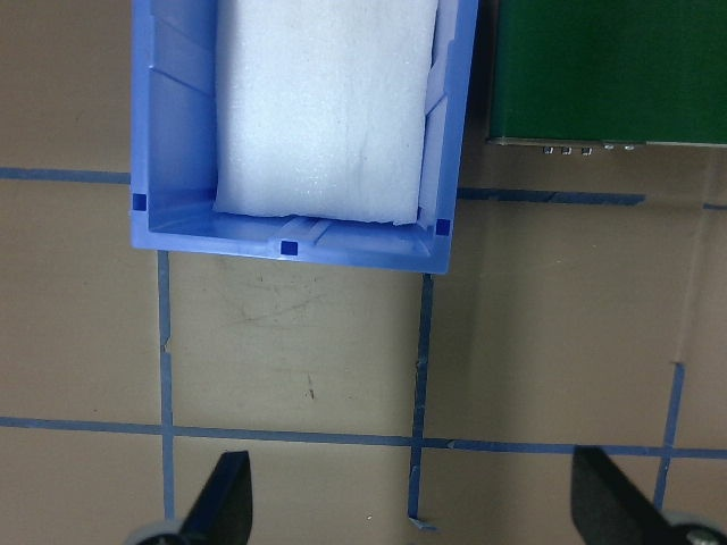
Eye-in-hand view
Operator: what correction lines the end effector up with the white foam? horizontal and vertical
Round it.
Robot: left by 5 cm, up by 18 cm
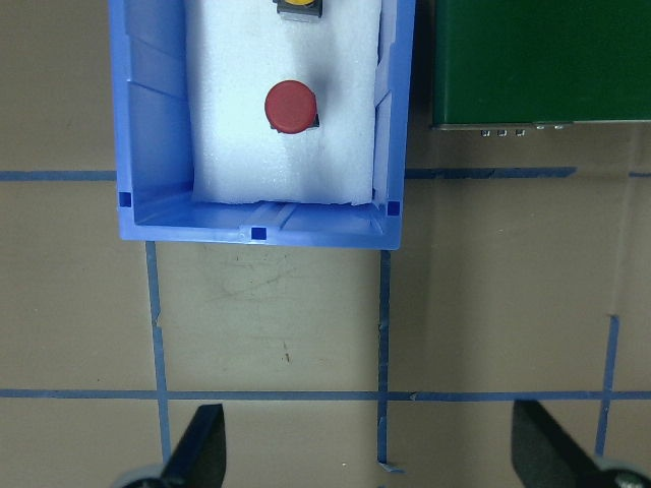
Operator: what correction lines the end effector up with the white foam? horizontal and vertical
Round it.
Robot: left by 9 cm, up by 20 cm
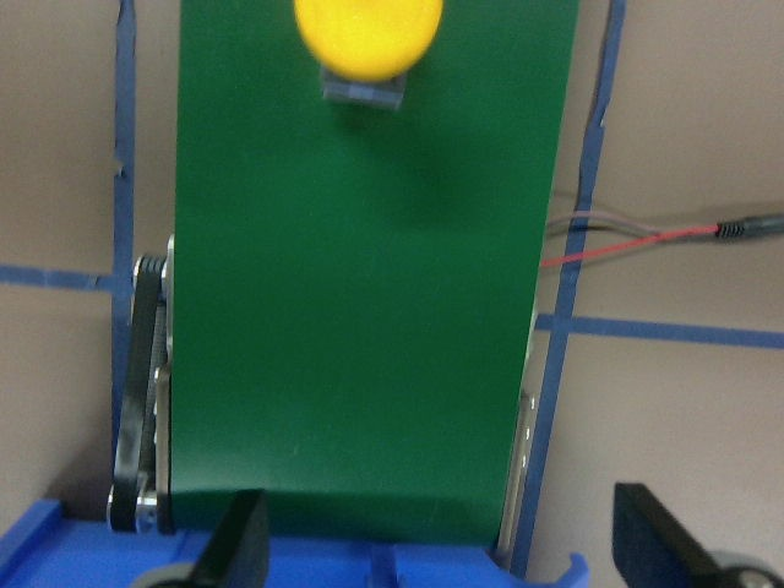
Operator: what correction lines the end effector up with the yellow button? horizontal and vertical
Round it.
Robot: left by 2 cm, up by 13 cm
